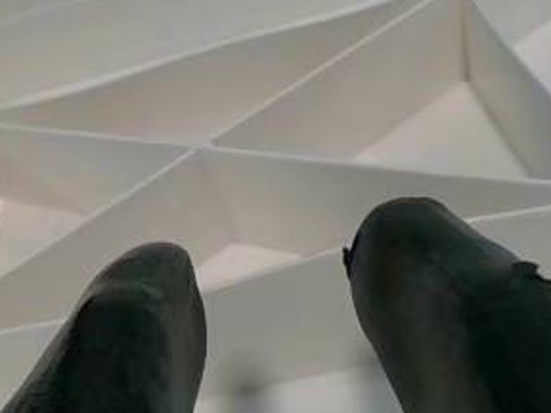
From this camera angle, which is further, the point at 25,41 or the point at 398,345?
the point at 25,41

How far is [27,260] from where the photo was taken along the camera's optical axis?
185 mm

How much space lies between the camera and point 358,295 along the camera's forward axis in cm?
10.4

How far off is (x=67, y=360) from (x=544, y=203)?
4.85 inches

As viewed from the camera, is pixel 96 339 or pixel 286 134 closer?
pixel 96 339

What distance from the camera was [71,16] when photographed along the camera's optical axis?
31.0 cm

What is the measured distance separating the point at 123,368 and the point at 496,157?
0.561 feet

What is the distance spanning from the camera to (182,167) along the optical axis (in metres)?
0.203

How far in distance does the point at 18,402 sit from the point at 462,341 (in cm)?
4.1

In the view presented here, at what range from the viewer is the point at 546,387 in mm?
65

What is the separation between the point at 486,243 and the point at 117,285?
0.135 feet

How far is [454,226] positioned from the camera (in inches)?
3.66

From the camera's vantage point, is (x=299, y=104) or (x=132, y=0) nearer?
(x=299, y=104)

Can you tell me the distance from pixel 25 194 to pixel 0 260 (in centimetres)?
2.6

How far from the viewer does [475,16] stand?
234mm

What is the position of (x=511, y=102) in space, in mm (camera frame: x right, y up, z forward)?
(65, 29, 219)

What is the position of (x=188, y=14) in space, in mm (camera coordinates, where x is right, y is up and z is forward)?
(-35, 79, 310)

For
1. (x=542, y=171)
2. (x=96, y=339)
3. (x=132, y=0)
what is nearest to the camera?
(x=96, y=339)

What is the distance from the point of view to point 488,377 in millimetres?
68

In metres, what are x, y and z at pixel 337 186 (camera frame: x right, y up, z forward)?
(0.015, 0.005, 0.195)

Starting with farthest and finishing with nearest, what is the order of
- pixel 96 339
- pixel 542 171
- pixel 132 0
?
pixel 132 0
pixel 542 171
pixel 96 339

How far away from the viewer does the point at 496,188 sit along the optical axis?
0.567 ft

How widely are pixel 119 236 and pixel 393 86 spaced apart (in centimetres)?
9.3
